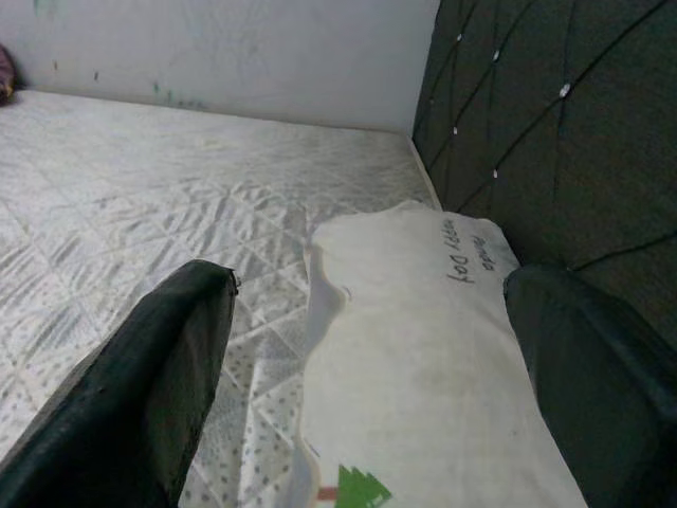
the point at 460,222 camera range:
24.8 inches
distance camera to the point at 630,351:
2.6 inches
camera depth of the point at 410,160:
48.2 inches
the point at 179,346 distance from viewpoint:
2.8 inches
